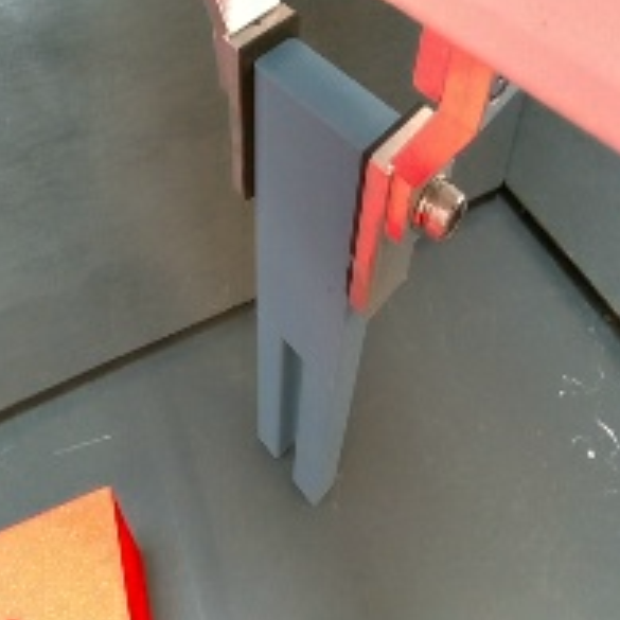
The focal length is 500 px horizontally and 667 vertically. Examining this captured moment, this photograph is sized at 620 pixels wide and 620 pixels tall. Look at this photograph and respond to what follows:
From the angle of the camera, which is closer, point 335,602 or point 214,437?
point 335,602

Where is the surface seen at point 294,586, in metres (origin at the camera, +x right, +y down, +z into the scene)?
(-0.007, 0.089, 0.211)

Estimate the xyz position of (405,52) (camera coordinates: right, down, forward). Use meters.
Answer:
(0.056, -0.114, 0.298)

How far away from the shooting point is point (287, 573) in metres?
0.213

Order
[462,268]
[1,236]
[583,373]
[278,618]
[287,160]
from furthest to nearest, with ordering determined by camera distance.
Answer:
[462,268]
[583,373]
[1,236]
[278,618]
[287,160]

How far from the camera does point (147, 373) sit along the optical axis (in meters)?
0.259

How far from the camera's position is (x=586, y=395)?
0.267m

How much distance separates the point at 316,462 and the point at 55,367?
0.140 m

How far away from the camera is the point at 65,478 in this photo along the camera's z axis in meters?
0.228

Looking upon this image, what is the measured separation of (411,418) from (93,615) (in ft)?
0.527

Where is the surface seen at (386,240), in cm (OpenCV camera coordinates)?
(2.0, -1.4, 13.3)

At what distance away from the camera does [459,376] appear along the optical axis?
0.269m

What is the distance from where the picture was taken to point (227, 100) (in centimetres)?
26.4

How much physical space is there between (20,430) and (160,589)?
0.098 m

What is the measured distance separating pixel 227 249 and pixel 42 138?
9.9cm

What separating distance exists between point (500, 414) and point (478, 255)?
3.41 inches

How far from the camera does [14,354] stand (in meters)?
0.236

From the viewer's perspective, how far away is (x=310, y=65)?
0.135 m

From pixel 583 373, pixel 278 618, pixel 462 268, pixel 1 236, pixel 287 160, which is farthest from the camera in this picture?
pixel 462 268

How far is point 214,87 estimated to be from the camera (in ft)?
0.857

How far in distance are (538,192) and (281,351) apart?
214 mm

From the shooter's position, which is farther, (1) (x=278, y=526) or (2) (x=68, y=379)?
(2) (x=68, y=379)
